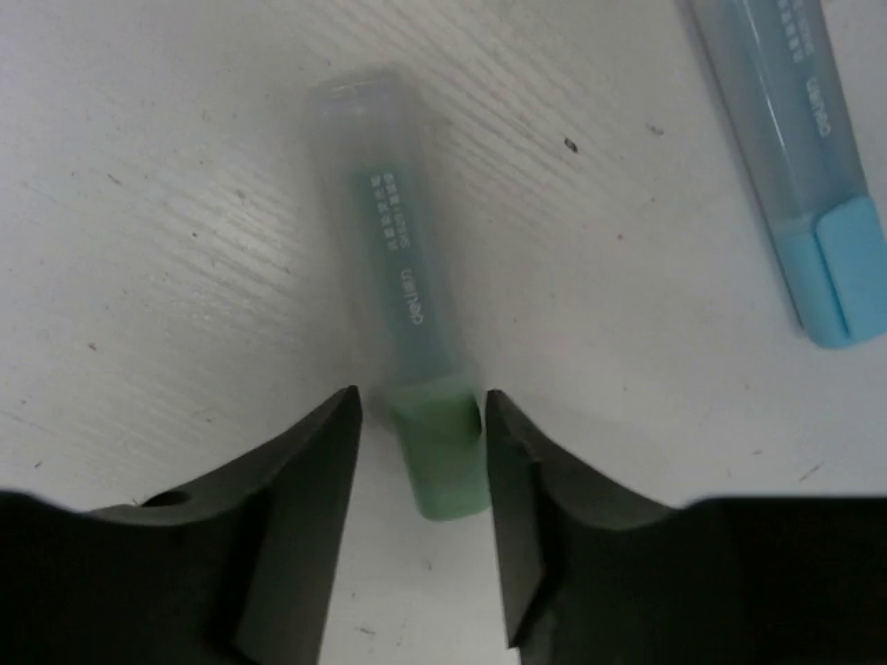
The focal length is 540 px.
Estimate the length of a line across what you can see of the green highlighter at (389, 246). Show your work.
True span: about 12.0 cm
Endpoints: (356, 76), (444, 520)
Apparent span = sqrt((444 - 356)^2 + (520 - 76)^2) = 453 px
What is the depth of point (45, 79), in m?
0.118
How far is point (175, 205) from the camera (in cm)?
13.1
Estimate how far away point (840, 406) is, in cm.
17.6
